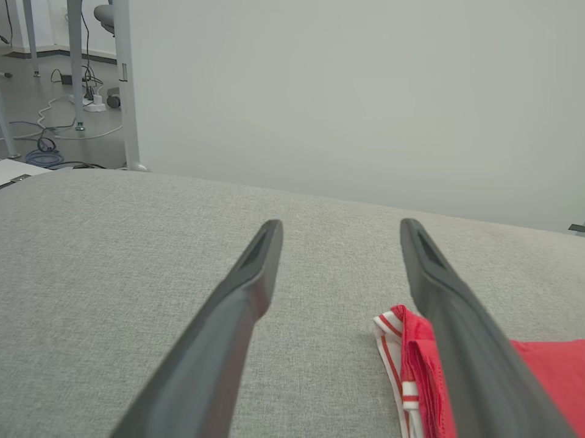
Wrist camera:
### Which of the garment at pixel x=573, y=383 and point x=260, y=288 is the camera farther from? Answer in JSON.
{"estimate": "garment at pixel x=573, y=383"}

### Which of point x=350, y=117 and point x=77, y=149 is the camera farther from? Answer in JSON.
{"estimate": "point x=77, y=149"}

### Which of point x=119, y=114 and point x=108, y=289 is the camera farther from? Answer in JSON.
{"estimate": "point x=119, y=114"}

### Which of point x=423, y=343 and point x=240, y=56 is the camera farther from? Answer in JSON.
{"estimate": "point x=240, y=56"}

### how far away is the garment at pixel x=573, y=383 from point x=260, y=288
In inches, please. Answer in JSON.
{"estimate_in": 12.3}

